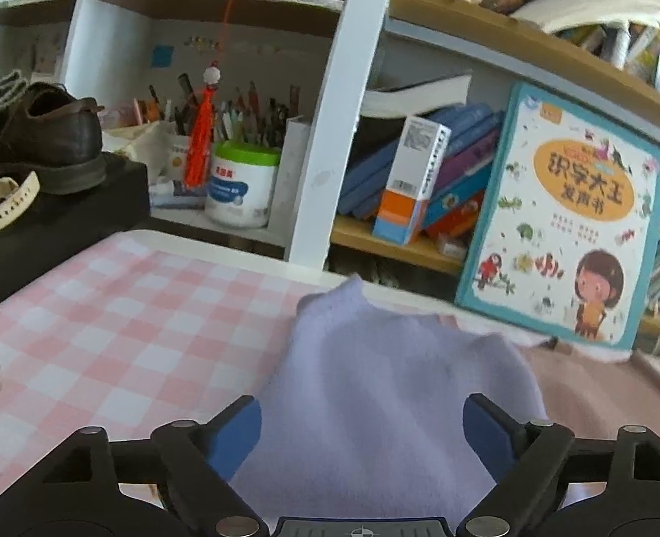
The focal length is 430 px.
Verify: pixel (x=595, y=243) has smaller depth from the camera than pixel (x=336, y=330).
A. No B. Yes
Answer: A.
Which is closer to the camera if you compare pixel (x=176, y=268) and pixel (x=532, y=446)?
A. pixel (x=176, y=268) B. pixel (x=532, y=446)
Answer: B.
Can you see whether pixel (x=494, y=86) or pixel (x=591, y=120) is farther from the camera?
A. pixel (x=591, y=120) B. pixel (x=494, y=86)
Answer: B.
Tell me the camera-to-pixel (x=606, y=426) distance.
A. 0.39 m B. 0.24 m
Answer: B.
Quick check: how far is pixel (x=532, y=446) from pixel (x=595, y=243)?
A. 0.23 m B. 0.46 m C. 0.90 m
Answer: B.
